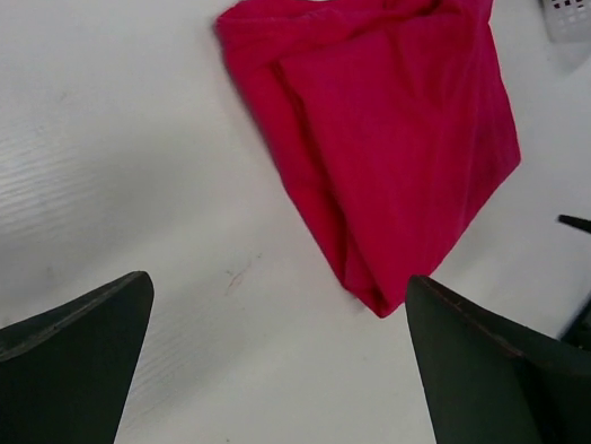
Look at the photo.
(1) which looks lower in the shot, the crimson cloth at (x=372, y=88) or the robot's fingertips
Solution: the robot's fingertips
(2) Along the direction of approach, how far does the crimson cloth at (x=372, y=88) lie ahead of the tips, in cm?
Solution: 20 centimeters
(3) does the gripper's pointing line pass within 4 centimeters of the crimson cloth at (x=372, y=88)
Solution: nope
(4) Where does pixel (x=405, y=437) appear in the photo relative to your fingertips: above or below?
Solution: below
